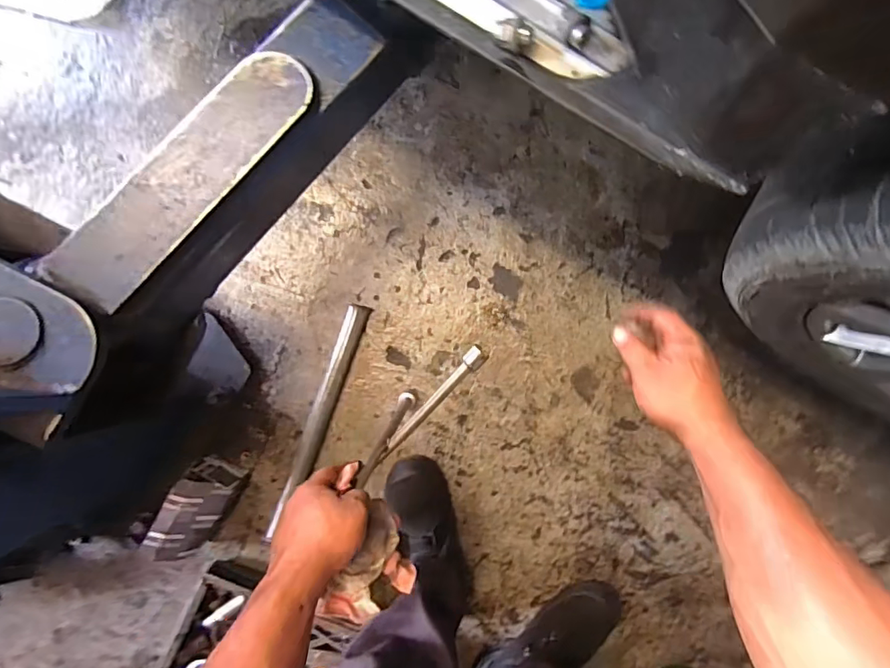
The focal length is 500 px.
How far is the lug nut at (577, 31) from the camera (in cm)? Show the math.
Endpoints: (587, 17), (572, 47)
True size ≈ 2.9 cm
Size in the image = √((587 - 572)² + (47 - 17)²) = 34 px
Depth = focal length · true size / size in the image = 500 · 2.9 / 34 = 42.6 cm
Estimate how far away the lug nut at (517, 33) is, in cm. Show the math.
Endpoints: (496, 36), (534, 36)
True size ≈ 3.2 cm
Size in the image = 534 - 496 = 38 px
Depth = focal length · true size / size in the image = 500 · 3.2 / 38 = 42.1 cm
